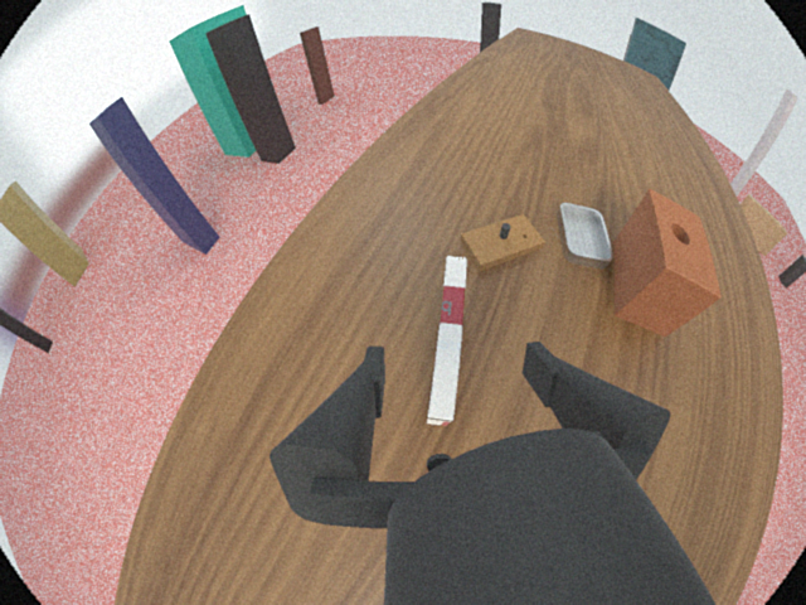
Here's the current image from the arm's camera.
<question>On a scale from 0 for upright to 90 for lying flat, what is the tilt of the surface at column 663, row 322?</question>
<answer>0 deg.</answer>
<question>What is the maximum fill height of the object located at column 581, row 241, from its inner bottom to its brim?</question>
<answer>0.4 in.</answer>
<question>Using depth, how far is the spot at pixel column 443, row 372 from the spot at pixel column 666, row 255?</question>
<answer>6.8 in.</answer>
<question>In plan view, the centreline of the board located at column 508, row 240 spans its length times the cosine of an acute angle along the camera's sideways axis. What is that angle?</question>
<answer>21 deg.</answer>
